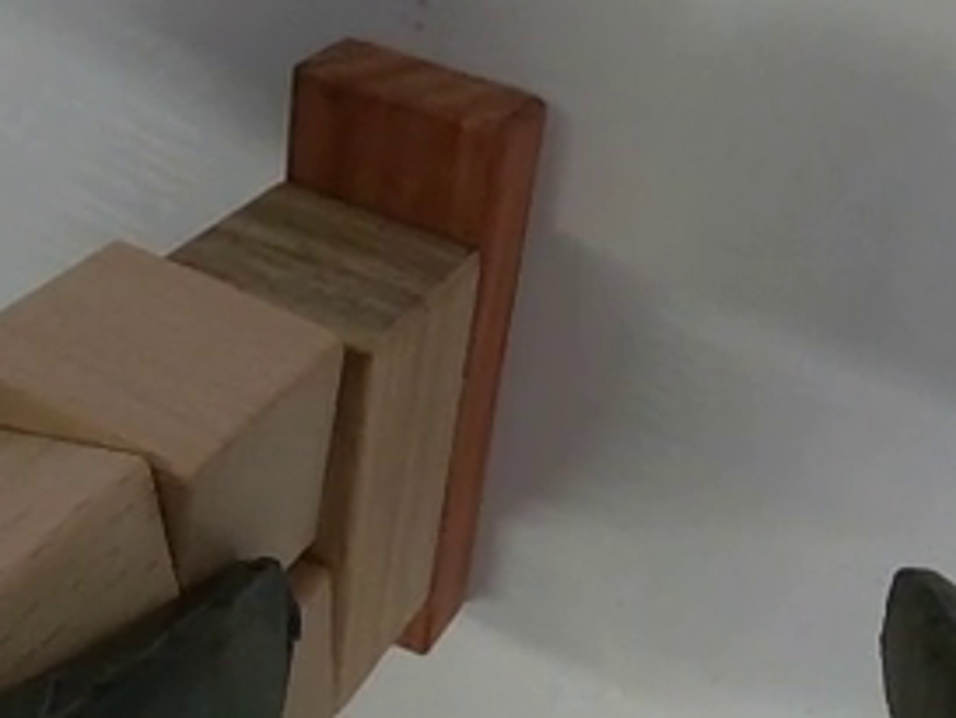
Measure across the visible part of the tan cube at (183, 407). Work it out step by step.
Actual span: about 3.8 cm
Opposite edges: (24, 298), (319, 500)
Apparent span = sqrt((319 - 24)^2 + (500 - 298)^2) = 358 px
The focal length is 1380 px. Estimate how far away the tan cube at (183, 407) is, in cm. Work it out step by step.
Depth = focal length * actual span / apparent span = 1380 * 3.8 / 358 = 14.6 cm
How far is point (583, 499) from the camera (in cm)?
20.7
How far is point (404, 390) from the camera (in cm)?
16.4
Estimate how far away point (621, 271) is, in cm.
18.6
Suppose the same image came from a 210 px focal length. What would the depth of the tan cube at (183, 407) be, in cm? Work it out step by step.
Depth = focal length * actual span / apparent span = 210 * 3.8 / 358 = 2.2 cm
